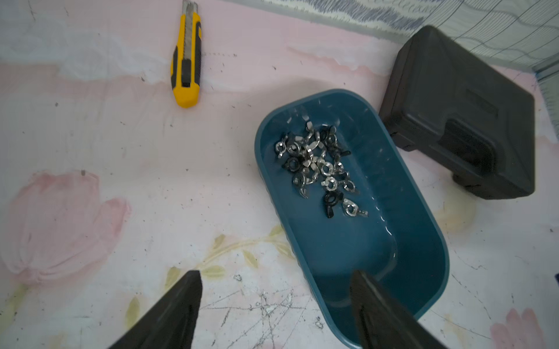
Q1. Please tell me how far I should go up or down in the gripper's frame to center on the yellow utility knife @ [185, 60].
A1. For the arm to point straight at the yellow utility knife @ [185, 60], its up/down shift in the tool frame is 94 mm up.

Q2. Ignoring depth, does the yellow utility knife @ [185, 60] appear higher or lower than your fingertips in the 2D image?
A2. The yellow utility knife @ [185, 60] is higher in the 2D image.

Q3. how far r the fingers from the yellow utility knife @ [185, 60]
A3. From the fingertips, the distance to the yellow utility knife @ [185, 60] comes to 275 mm.

